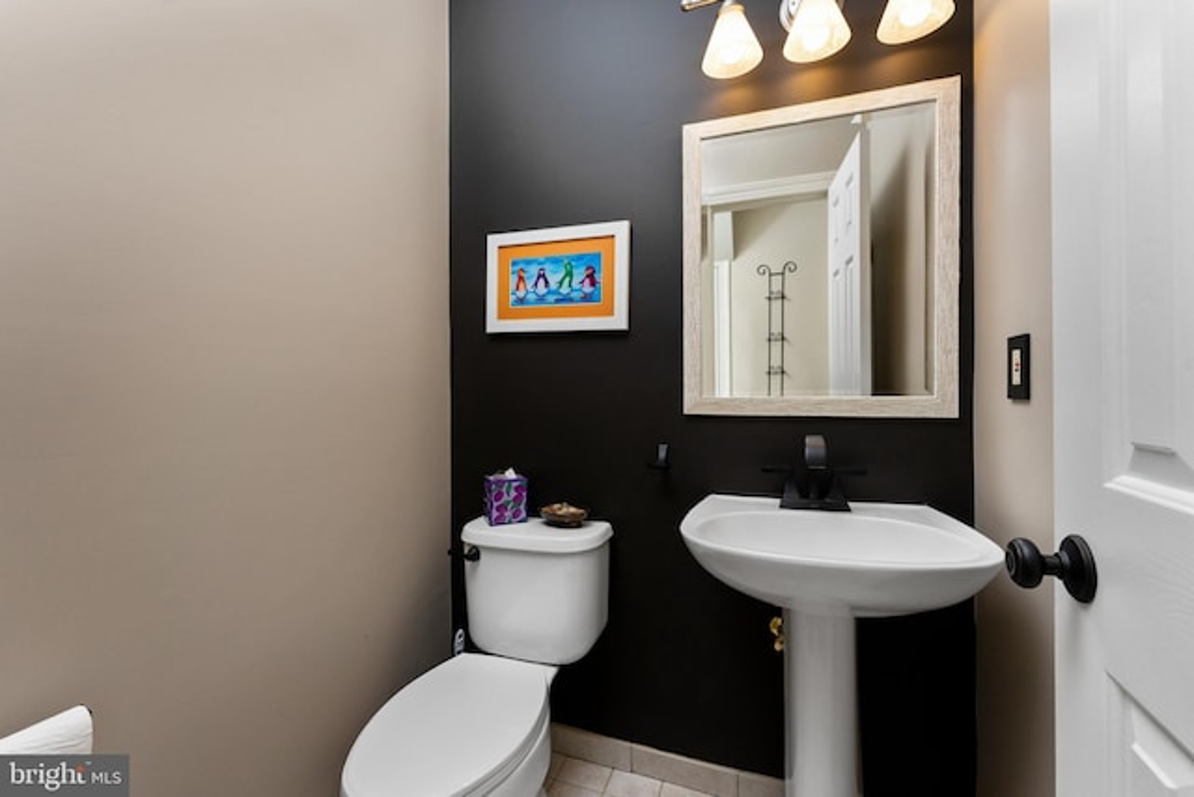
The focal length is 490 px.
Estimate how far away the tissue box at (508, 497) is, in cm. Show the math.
Endpoints: (502, 474), (502, 525)
Real size ≈ 14.7 cm
Apparent size = 525 - 474 = 51 px
Depth = focal length · real size / apparent size = 490 · 14.7 / 51 = 141.2 cm
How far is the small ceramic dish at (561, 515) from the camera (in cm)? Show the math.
Endpoints: (541, 515), (588, 515)
Real size ≈ 13.1 cm
Apparent size = 588 - 541 = 47 px
Depth = focal length · real size / apparent size = 490 · 13.1 / 47 = 136.6 cm
